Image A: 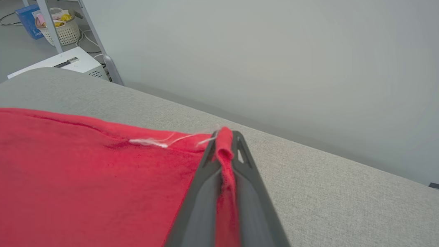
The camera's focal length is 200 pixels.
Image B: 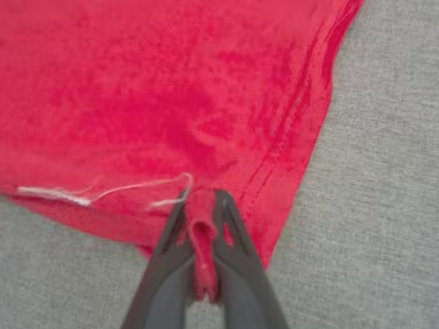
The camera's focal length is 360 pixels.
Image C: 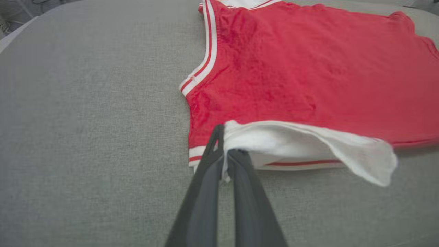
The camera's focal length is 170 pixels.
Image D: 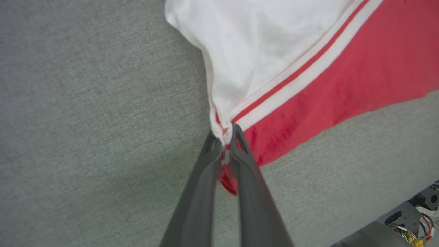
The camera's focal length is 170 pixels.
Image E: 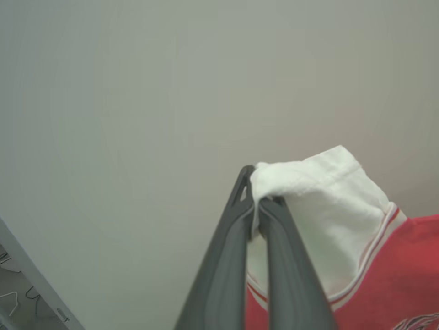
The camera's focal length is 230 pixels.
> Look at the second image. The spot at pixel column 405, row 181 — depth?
150 millimeters
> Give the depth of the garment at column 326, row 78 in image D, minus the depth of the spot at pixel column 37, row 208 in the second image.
-43 millimeters
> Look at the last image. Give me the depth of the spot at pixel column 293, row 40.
323 millimeters
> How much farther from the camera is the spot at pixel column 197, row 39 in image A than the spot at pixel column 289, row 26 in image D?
419 millimeters
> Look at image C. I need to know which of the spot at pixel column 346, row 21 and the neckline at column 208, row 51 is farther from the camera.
The spot at pixel column 346, row 21
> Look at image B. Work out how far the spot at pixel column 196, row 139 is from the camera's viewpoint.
159 millimeters
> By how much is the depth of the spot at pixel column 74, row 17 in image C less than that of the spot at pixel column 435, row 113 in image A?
90 millimeters
